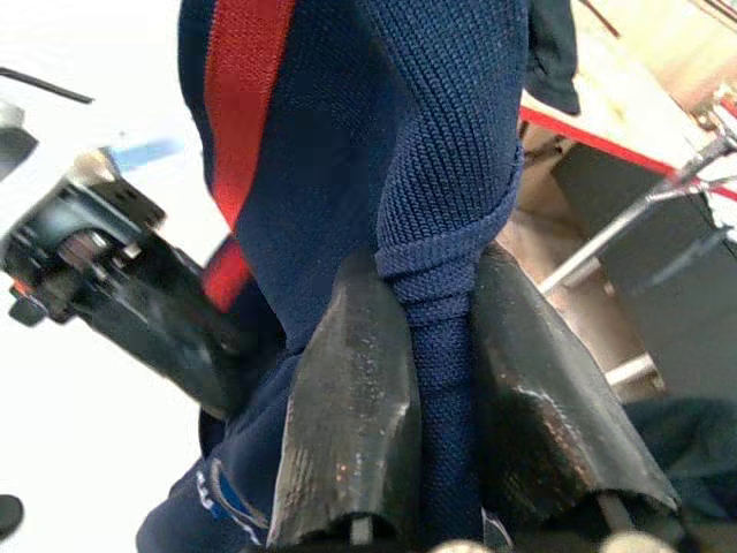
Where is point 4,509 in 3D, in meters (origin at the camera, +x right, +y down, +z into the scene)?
(-0.558, 0.359, 0.711)

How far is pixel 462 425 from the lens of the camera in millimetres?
64

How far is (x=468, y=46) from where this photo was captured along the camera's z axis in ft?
0.203

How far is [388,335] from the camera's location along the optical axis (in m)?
0.064

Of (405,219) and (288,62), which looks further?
(288,62)

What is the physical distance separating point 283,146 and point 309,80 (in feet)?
0.065

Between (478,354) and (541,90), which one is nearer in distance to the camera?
(478,354)

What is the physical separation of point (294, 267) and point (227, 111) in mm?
45

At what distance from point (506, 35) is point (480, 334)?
4.1cm

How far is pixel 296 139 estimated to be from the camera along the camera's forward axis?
11.4 cm

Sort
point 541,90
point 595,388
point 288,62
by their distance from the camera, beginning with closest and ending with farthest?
1. point 595,388
2. point 288,62
3. point 541,90

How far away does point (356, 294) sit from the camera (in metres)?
0.070

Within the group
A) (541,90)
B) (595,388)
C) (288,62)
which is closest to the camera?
(595,388)

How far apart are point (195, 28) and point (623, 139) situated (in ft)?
2.713

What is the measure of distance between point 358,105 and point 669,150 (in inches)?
36.99

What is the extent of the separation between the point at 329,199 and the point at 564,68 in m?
0.747

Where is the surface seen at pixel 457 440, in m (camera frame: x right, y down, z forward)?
(0.012, 0.023, 0.064)

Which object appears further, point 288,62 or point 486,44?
point 288,62

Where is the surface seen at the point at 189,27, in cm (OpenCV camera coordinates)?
(-4.1, -5.6, 10.5)

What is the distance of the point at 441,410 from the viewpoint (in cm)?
6.5

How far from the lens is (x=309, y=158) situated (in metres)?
0.115

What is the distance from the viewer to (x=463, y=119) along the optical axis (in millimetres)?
65

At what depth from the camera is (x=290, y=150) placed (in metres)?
0.116
